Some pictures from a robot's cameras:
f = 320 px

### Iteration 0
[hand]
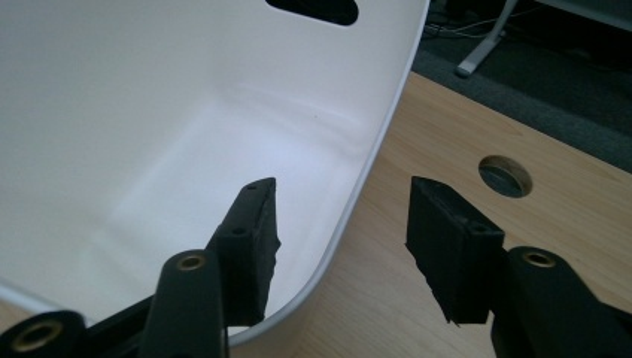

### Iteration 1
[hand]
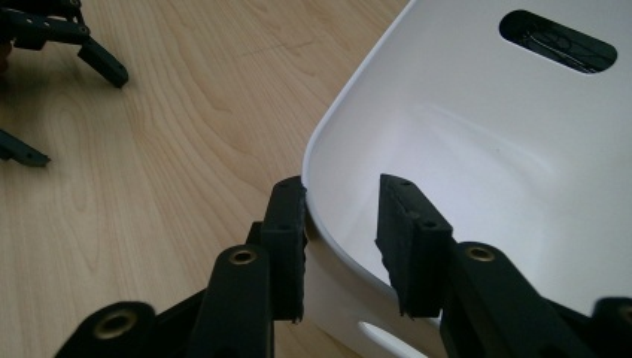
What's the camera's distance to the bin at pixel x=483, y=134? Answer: 29.8 centimeters
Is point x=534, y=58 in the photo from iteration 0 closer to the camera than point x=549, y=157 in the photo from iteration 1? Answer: no
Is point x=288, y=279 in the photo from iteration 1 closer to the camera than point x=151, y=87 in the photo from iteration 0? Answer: yes
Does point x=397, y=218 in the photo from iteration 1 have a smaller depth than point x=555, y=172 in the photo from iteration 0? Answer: yes
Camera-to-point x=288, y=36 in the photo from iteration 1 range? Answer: 36.4 centimeters
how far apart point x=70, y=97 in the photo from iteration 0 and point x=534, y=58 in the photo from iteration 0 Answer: 201.7 centimeters
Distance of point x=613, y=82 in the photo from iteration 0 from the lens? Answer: 157.6 centimeters
